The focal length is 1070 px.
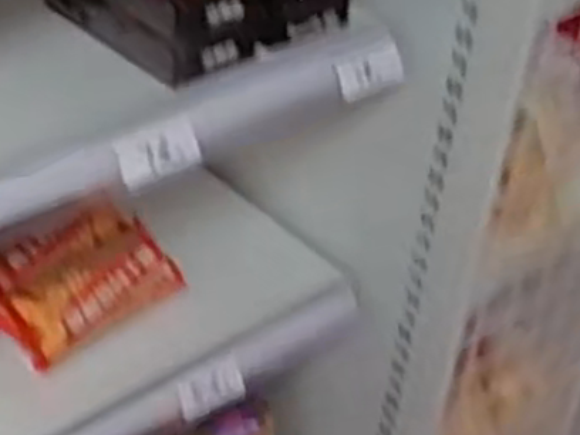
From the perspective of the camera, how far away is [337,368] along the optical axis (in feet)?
3.76

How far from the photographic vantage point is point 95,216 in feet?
3.42

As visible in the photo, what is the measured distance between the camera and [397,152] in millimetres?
998

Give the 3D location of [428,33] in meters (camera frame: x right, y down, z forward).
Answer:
(0.116, -0.157, 0.924)

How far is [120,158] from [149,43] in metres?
0.10

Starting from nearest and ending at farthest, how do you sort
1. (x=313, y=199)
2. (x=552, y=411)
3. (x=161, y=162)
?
(x=161, y=162), (x=313, y=199), (x=552, y=411)

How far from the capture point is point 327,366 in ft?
3.76

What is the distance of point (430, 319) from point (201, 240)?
0.24m

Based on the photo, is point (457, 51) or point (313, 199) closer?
point (457, 51)

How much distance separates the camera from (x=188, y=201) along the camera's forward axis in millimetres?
1107

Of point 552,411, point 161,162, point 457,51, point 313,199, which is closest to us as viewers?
point 161,162

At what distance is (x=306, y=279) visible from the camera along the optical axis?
1.10 meters

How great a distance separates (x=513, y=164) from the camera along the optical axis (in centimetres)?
104.8

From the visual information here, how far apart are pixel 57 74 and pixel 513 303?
0.62m

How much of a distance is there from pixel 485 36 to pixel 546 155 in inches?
8.83

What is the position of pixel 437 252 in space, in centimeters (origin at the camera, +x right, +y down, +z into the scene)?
(13.5, 3.1, 103.5)

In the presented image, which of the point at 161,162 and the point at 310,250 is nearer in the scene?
the point at 161,162

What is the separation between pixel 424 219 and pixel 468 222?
5.6cm

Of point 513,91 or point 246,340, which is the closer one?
point 513,91

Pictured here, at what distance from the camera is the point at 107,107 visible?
798mm

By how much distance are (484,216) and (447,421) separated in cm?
29.0

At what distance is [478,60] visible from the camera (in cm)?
91.6

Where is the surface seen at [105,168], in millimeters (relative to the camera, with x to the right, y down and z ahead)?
(-133, -35, 767)
